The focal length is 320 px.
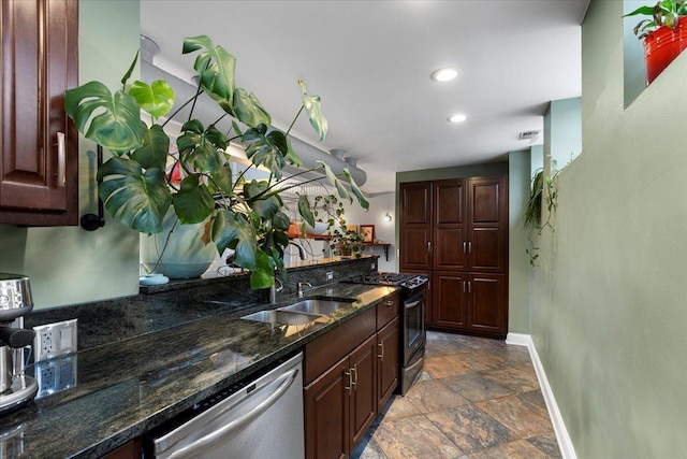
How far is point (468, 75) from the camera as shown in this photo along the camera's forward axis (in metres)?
2.22

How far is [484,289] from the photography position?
437 cm

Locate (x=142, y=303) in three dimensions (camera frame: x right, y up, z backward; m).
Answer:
(-0.89, -0.33, -1.39)

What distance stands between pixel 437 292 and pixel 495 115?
262 cm

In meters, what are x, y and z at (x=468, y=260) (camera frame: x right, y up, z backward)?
(1.77, -0.44, -4.47)

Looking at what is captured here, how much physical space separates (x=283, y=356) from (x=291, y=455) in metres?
0.41

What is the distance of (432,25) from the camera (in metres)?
1.70

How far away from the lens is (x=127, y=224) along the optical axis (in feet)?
3.34

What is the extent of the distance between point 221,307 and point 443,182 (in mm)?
3734

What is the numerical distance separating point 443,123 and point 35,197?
9.98ft

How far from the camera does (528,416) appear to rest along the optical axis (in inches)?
97.1

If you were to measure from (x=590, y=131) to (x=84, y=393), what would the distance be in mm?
2272

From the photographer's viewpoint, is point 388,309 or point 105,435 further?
point 388,309

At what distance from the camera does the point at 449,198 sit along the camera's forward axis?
4.60 m

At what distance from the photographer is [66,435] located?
67 centimetres

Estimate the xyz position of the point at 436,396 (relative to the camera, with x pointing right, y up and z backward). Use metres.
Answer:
(0.82, -1.47, -2.79)

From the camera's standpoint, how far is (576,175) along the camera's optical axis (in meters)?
1.81

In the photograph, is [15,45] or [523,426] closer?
[15,45]

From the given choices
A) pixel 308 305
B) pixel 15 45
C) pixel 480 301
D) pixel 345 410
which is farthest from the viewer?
pixel 480 301

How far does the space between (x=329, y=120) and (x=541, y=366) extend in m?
3.13

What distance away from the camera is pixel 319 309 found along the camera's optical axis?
2359mm

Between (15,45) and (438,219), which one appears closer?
(15,45)

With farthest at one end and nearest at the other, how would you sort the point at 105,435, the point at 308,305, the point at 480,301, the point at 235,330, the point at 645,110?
the point at 480,301, the point at 308,305, the point at 235,330, the point at 645,110, the point at 105,435
